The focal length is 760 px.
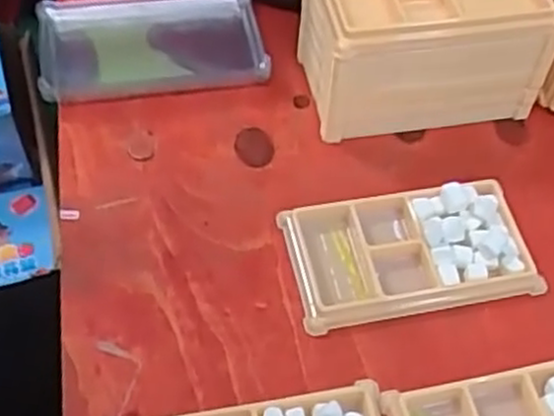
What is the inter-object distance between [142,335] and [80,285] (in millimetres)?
47

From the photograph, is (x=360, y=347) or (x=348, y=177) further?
(x=348, y=177)

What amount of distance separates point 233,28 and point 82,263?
0.212 m

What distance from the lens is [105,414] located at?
37.2 cm

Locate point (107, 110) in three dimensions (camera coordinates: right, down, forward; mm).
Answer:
(-104, -59, 480)

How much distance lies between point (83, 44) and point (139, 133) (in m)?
0.113

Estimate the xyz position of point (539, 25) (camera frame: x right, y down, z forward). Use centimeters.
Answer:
(15.1, -10.5, 43.5)

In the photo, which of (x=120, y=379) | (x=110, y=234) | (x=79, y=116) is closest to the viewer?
(x=120, y=379)

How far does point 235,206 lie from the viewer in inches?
17.53

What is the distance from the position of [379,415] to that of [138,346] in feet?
0.421

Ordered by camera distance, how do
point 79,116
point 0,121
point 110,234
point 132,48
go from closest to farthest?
point 110,234 < point 79,116 < point 132,48 < point 0,121

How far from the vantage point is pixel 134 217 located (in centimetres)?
43.9

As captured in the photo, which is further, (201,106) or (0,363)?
(0,363)

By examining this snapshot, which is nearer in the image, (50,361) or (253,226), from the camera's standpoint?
(253,226)

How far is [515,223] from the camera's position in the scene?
0.444 meters

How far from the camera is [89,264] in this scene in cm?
42.2

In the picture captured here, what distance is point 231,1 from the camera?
0.531m

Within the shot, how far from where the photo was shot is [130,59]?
53.9 cm

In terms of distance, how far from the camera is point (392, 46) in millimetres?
425

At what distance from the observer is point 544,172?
0.474 meters

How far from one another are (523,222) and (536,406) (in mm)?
121

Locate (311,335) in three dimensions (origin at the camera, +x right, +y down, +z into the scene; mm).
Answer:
(18, 68, 401)

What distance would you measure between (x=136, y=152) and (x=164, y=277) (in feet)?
0.284
